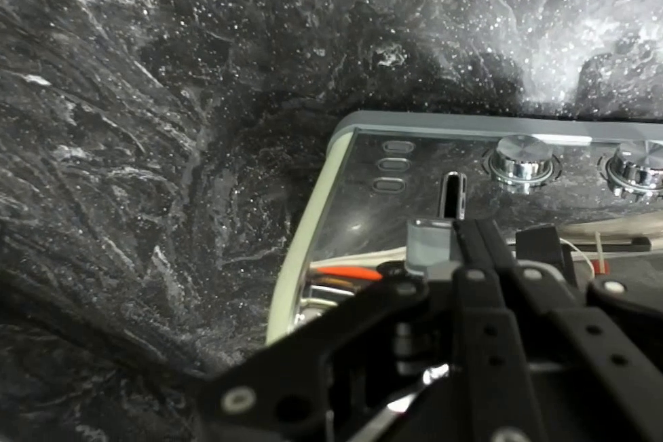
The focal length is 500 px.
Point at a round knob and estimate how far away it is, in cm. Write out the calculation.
Pixel: (521, 161)
Opposite edges: (490, 158), (552, 158)
Size in pixels = 552 − 490 = 62 px
Physical size ≈ 3.0 cm
Depth = focal length × physical size ÷ size in pixels = 500 × 3.0 ÷ 62 = 24.2 cm
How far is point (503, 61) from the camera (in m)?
0.274
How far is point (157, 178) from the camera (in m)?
0.368
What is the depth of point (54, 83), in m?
0.333
